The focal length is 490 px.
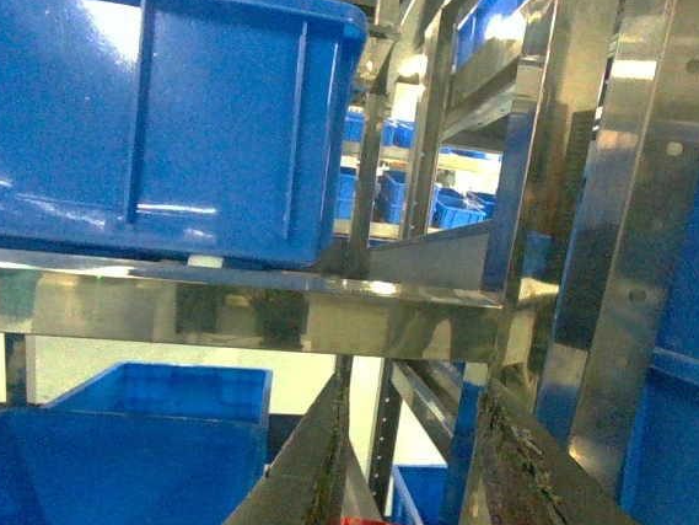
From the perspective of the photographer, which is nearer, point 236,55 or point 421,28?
point 236,55

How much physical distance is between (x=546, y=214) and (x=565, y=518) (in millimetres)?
262

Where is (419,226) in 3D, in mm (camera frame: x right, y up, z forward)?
(138, 69, 976)

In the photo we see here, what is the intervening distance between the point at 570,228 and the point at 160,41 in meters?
0.28

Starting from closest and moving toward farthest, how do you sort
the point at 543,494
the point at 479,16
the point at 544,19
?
the point at 543,494, the point at 544,19, the point at 479,16

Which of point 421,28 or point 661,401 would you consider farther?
point 421,28

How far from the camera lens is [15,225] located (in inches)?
12.42

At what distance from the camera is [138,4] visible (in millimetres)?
314

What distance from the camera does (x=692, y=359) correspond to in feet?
1.12

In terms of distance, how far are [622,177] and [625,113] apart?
0.142ft

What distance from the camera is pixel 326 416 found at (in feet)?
0.27

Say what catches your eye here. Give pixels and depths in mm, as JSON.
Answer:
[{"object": "crate", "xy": [151, 110], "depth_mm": 321}]

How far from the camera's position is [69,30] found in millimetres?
312

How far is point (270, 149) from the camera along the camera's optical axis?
33.3 cm

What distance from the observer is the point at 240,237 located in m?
0.33

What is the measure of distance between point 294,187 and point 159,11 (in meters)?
0.14

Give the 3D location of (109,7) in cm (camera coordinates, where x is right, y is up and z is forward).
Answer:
(-14.8, 15.7, 31.3)

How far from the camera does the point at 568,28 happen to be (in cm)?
28.0
